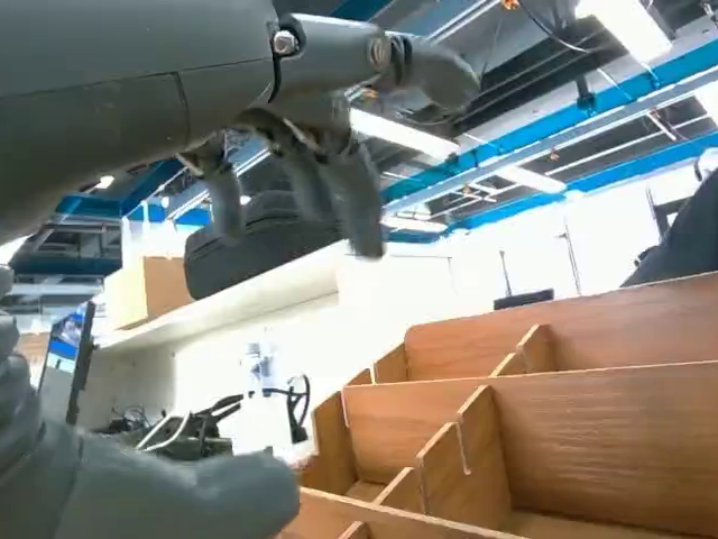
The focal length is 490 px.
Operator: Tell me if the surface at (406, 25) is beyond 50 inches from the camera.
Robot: Yes.
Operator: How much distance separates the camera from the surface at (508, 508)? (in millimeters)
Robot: I'd estimate 192 millimeters.
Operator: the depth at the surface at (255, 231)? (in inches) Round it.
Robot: It's about 26 inches away.
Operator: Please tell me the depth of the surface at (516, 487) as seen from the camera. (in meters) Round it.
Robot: The depth is 0.19 meters.
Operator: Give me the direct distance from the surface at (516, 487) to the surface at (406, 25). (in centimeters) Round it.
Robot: Just about 308 centimeters.
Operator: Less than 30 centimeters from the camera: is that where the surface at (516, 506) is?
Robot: Yes.
